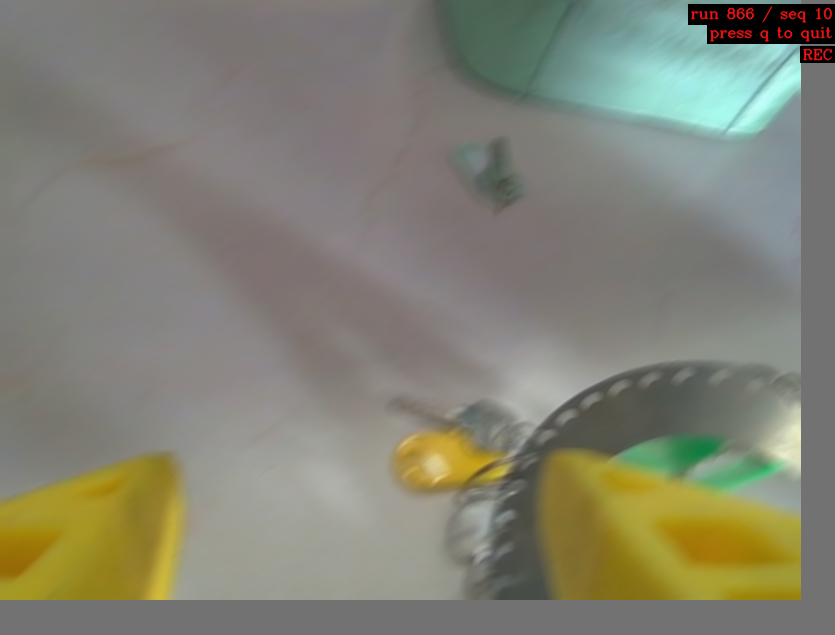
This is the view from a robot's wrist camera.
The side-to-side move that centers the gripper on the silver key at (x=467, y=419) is 0.048m to the right.
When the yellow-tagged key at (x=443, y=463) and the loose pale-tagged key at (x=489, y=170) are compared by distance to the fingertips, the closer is the yellow-tagged key.
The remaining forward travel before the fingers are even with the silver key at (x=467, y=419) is 0.138m.
